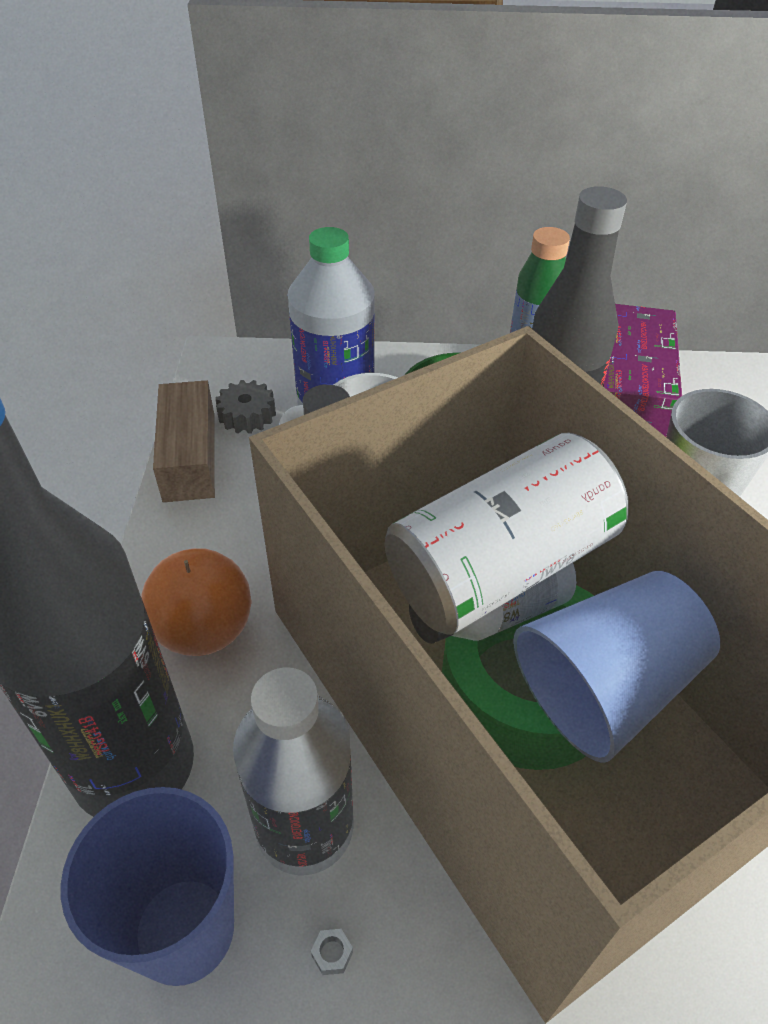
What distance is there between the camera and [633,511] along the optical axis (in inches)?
20.01

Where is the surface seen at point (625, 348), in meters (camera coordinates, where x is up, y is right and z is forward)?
(0.134, 0.198, 0.675)

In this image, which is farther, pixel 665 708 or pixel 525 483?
pixel 665 708

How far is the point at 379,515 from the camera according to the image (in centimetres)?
57.2

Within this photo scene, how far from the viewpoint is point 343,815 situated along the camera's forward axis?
43.9 cm

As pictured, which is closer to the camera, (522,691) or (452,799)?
(452,799)

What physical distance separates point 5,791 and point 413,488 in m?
0.889

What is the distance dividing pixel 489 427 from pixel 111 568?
0.977 feet

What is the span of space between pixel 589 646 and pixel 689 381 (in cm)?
43.5

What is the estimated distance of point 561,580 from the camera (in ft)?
1.631

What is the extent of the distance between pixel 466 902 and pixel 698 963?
12.6 centimetres

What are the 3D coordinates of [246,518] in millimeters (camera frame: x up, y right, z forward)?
(-5, -108, 647)

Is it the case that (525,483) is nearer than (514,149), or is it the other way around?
(525,483)

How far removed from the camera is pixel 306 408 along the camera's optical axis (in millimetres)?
513

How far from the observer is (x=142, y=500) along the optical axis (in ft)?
2.162

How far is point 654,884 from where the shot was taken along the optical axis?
0.305m

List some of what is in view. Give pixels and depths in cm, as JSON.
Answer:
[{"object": "bottle", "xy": [295, 773], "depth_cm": 38.5}, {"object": "gear", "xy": [245, 406], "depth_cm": 70.8}]

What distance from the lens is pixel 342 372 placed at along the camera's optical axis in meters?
0.676
